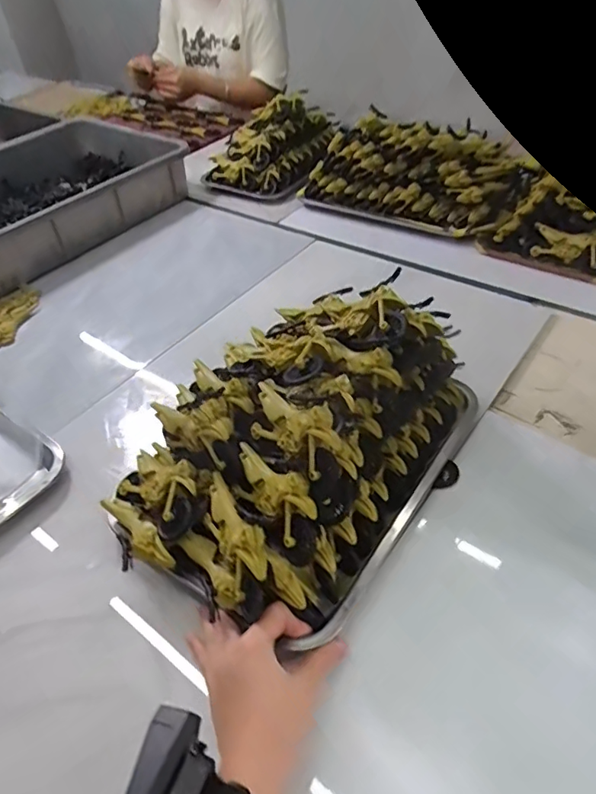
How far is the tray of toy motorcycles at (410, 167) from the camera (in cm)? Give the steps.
Edge pixels: (323, 155), (518, 199)
Actual size ~ 35.1 cm
Size in pixels = sqrt((518 - 323)**2 + (199 - 155)**2) = 200 px
Focal length ~ 520 px
Depth = focal length * actual size / size in pixels = 520 * 35.1 / 200 = 91.3 cm
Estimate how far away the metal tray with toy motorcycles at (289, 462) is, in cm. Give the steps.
Edge pixels: (400, 270), (191, 588)
Actual size ~ 35.3 cm
Size in pixels = sqrt((400 - 191)**2 + (588 - 270)**2) = 381 px
Depth = focal length * actual size / size in pixels = 520 * 35.3 / 381 = 48.2 cm
